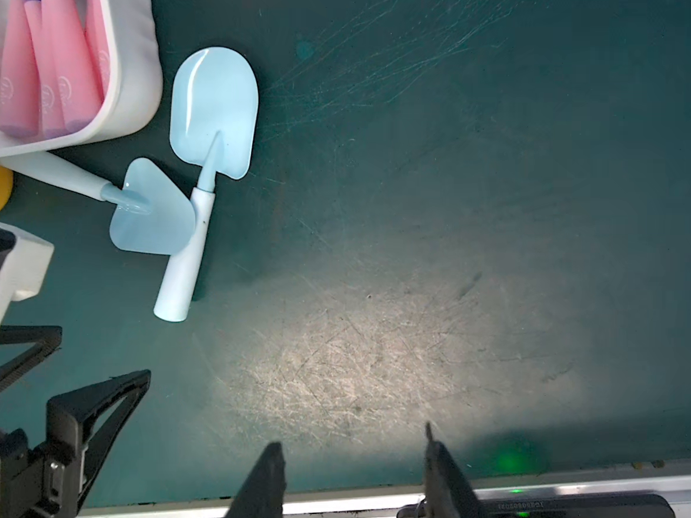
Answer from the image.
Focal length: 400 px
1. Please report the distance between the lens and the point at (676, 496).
Around 28 cm.
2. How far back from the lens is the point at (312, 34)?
29 cm from the camera.
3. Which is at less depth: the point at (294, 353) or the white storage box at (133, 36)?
The white storage box at (133, 36) is in front.
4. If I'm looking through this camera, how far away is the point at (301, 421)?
Approximately 34 cm.
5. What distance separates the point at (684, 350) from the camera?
The point at (684, 350) sits about 27 cm away.
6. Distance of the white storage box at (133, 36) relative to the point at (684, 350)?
roughly 42 cm
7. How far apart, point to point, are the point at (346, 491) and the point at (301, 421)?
Straight line: 7 cm.
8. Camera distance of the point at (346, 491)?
Maybe 34 cm.
